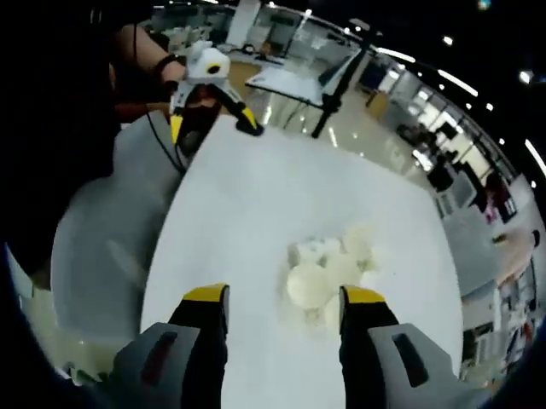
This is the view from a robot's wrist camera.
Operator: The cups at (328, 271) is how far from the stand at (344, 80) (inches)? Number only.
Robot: 26.4
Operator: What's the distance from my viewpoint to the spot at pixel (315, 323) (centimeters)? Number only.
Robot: 27.0
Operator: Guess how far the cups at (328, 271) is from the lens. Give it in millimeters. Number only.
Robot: 277
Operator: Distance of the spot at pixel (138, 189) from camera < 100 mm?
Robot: no
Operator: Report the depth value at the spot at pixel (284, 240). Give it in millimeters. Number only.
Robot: 380
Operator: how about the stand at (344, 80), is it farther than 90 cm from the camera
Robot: no
